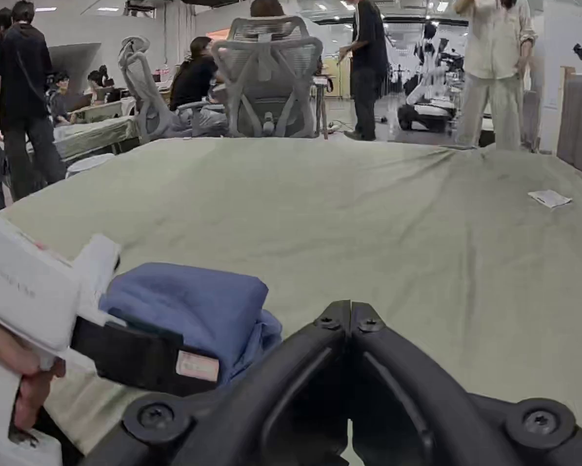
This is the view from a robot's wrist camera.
Q1. Depth to the surface at x=219, y=194, please. No need to be exact.
A1. around 0.7 m

Q2. How much is the distance from the surface at x=129, y=129 to the surface at x=469, y=307? No need to be exact.
A2. around 2.5 m

Q3. Please report the distance between the lens and the surface at x=551, y=52. No need to be exact.
A3. around 1.4 m

Q4. In three-dimensional space, how far apart are the surface at x=551, y=52 and the surface at x=331, y=139? No need to be exact.
A4. around 2.7 m

